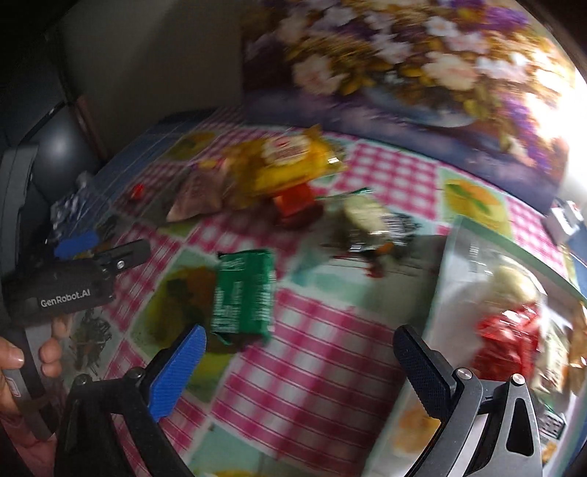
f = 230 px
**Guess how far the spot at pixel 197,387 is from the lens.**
5.8in

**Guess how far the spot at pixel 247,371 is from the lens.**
6.1in

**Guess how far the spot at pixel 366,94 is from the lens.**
10.2in

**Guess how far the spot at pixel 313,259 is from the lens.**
8.0in

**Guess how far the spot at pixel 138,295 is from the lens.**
7.9in

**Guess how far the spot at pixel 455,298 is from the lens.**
6.3in

